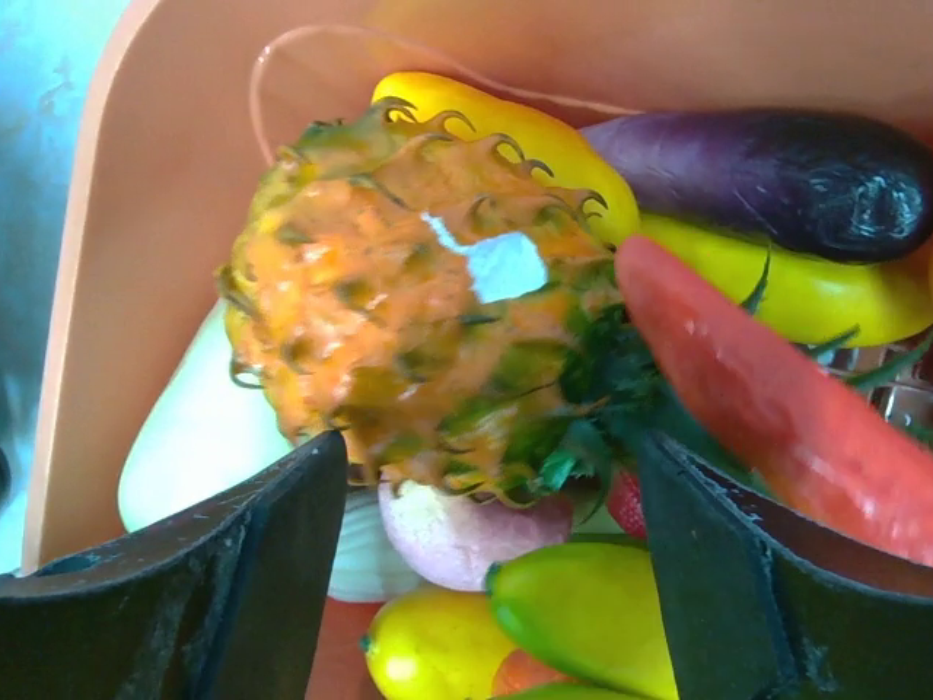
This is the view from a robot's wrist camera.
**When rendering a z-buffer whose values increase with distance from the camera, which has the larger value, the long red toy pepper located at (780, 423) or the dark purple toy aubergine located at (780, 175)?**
the dark purple toy aubergine

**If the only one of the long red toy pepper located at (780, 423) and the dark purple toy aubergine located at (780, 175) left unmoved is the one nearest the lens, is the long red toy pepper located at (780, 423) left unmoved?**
yes

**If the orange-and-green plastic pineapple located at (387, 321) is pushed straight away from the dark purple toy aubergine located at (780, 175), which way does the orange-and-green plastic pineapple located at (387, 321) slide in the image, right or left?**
left

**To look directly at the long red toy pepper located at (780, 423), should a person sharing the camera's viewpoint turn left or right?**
right

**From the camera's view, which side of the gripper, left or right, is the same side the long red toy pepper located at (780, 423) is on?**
right

